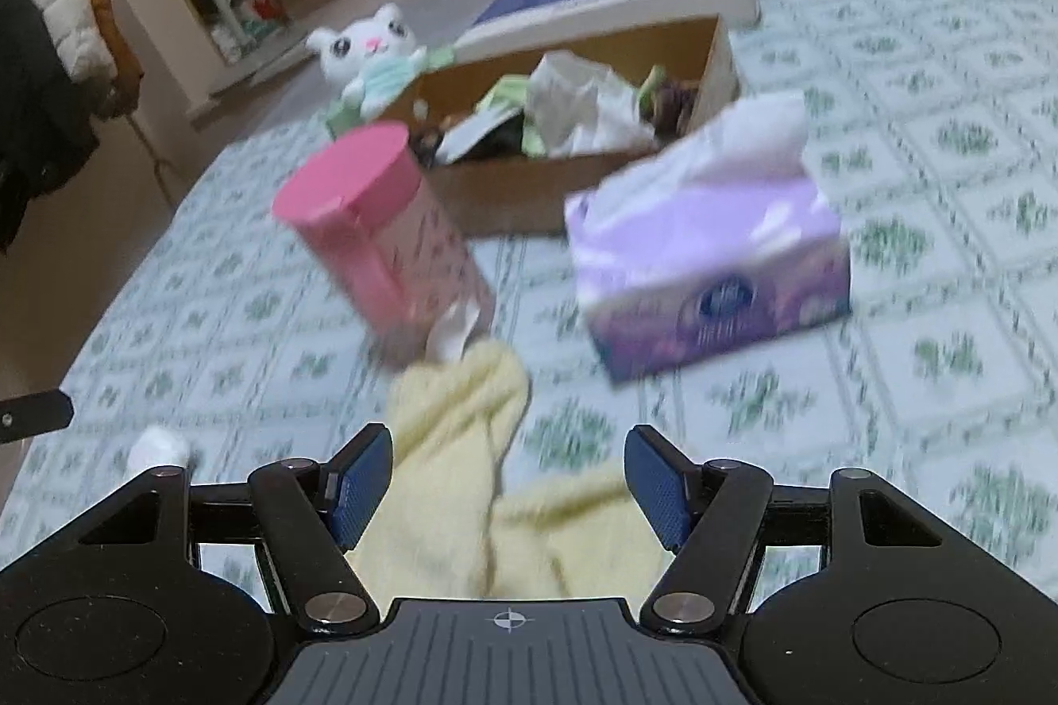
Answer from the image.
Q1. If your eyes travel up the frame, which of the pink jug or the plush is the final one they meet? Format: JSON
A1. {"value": "the plush"}

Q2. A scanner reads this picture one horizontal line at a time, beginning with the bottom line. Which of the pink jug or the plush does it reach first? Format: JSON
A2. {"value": "the pink jug"}

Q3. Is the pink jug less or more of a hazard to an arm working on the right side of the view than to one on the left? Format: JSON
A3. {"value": "less"}

